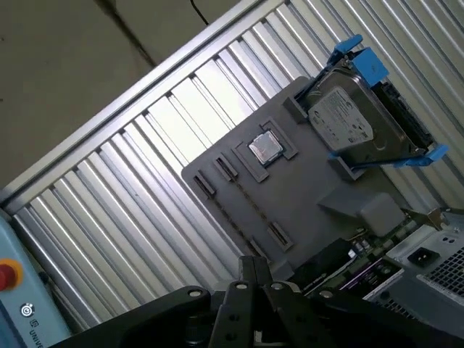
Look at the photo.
Estimate the processor chip's real width, not how big it looks in the image. Round it.
Answer: 3 centimeters.
